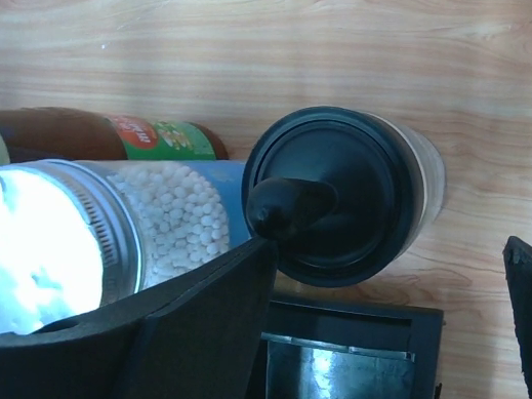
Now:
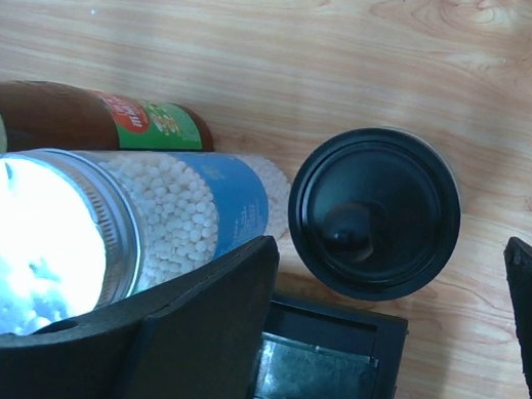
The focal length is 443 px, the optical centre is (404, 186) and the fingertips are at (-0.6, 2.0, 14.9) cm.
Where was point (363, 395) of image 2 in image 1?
[407, 396]
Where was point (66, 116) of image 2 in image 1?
[70, 134]
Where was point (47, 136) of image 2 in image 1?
[53, 154]
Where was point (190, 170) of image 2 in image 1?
[194, 174]
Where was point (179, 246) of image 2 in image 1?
[192, 252]
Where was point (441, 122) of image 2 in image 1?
[452, 101]
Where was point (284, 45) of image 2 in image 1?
[284, 48]
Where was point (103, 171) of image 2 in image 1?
[100, 178]
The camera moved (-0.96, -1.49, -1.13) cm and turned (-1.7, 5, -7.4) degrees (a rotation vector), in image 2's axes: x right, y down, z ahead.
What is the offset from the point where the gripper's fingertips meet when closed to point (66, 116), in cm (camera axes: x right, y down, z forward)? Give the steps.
Match in image 1: (70, 134)
Lens distortion: small
Without the rotation = (70, 134) rotated by (1.7, -5, 7.4) degrees = (14, 68)
Parallax in x = 14 − 66 = -52 px
Pixels from centre = 14 − 404 = -390 px
Depth = (focal length × move right − pixels from centre × move ahead) ÷ parallax = (443 × (-0.96) − (-390) × (-1.13)) ÷ (-52) = (-425.28 − 440.7) ÷ (-52) = -865.98 ÷ (-52) = 16.7 cm
Right of the camera ≈ -12.9 cm
Down from the camera ≈ -2.7 cm
From the fingertips = (right, down, depth) − fingertips = (-12.9, -2.7, 16.7) − (-0.6, 2.0, 14.9) = (-12.3, -4.7, 1.8) cm
If I closed now, would that point be between the fingertips? no
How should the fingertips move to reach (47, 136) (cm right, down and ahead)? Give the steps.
Match in image 1: (53, 154)
Lens distortion: small
Without the rotation = (53, 154) rotated by (1.7, -5, 7.4) degrees = (-8, 86)
Parallax in x = -8 − 47 = -55 px
Pixels from centre = -8 − 404 = -412 px
Depth = (focal length × move right − pixels from centre × move ahead) ÷ parallax = (443 × (-0.96) − (-412) × (-1.13)) ÷ (-55) = (-425.28 − 465.56) ÷ (-55) = -890.84 ÷ (-55) = 16.2 cm
Right of the camera ≈ -13.2 cm
Down from the camera ≈ -1.9 cm
From the fingertips = (right, down, depth) − fingertips = (-13.2, -1.9, 16.2) − (-0.6, 2.0, 14.9) = (-12.6, -3.9, 1.3) cm
If I closed now, would that point be between the fingertips? no
